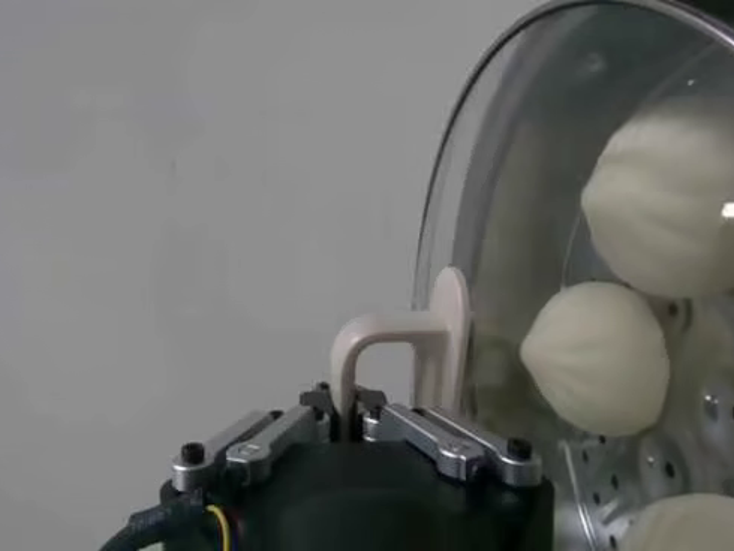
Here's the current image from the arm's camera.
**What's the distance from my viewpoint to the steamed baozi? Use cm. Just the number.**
22.6

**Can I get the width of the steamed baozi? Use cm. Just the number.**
6.2

